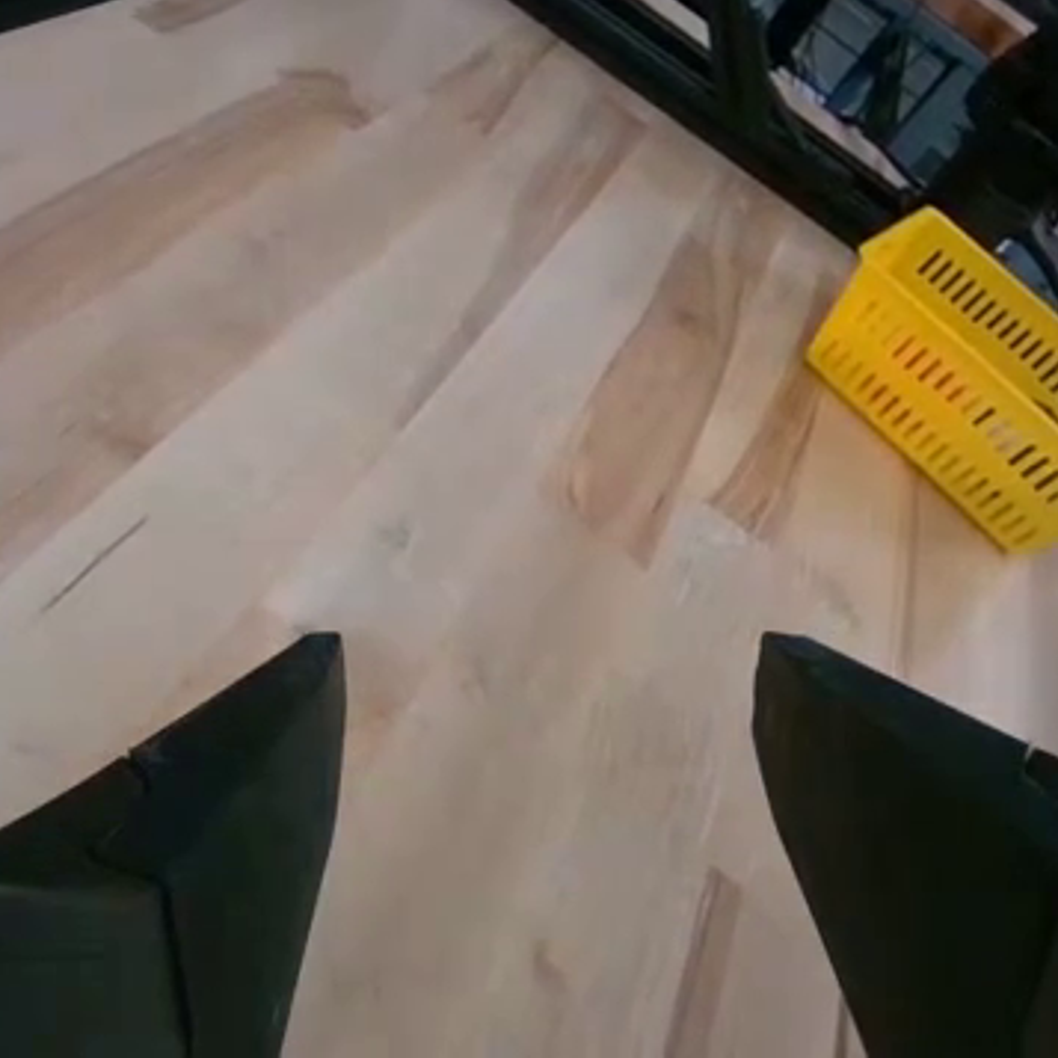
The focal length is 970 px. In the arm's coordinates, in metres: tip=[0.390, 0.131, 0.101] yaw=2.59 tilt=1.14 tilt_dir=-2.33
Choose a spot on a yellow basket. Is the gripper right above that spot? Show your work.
Yellow basket: pixel (946, 351)
Where the gripper would land: (304, 972)
Error right in the picture: about 0.219 m
Error up in the picture: about 0.247 m
Picture right, in the arm's axes = (cos(yaw), sin(yaw)) = (cos(2.59), sin(2.59)) = (-0.852, 0.524)
Picture up, in the arm's axes = (-sin(yaw), cos(yaw)) = (-0.524, -0.852)
Move = error right * picture right + error up * picture up = 0.219 * (-0.852, 0.524) + 0.247 * (-0.524, -0.852) = (-0.316, -0.096) m
Target = tip + move = (0.390, 0.131) + (-0.316, -0.096) = (0.074, 0.035) m
Length of the move = sqrt((-0.316)^2 + (-0.096)^2) = 0.330 m
Lined up (within 0.02 m)? 0.330 >= 0.02, so no
